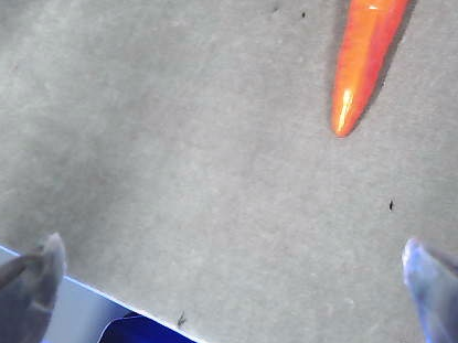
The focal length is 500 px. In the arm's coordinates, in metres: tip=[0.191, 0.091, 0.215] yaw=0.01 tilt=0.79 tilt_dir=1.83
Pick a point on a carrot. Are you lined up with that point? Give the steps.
Carrot: pixel (372, 17)
Going straight down, the gripper lands at: (312, 316)
Gap right in the image ≈ 0.054 m
Gap up in the image ≈ 0.193 m
Image right, in the arm's axes = (cos(yaw), sin(yaw)) = (cos(0.01), sin(0.01)) = (1.000, 0.010)
Image up, in the arm's axes = (-sin(yaw), cos(yaw)) = (-0.010, 1.000)
Move = gap right × image right + gap up × image up = 0.054 × (1.000, 0.010) + 0.193 × (-0.010, 1.000) = (0.052, 0.194) m
New position = tip + move = (0.191, 0.091) + (0.052, 0.194) = (0.243, 0.285) m
Length of the move = √(0.052² + 0.194²) = 0.201 m
Lined up (within 0.02 m)? 0.201 ≥ 0.02, so no
